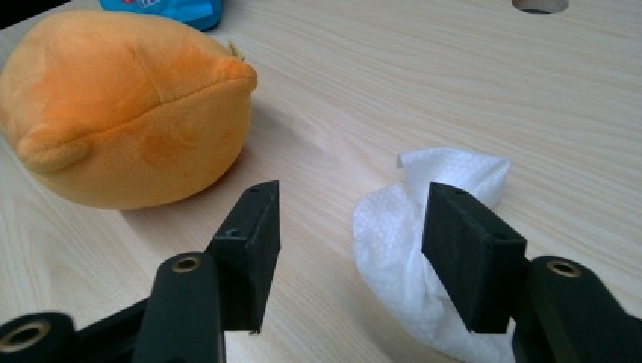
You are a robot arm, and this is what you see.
* **the small rounded ear at 50,150 width:** 2.4 centimeters.
* **real distance the toy at 126,89 to the wipe at 392,265:** 14.8 centimeters.
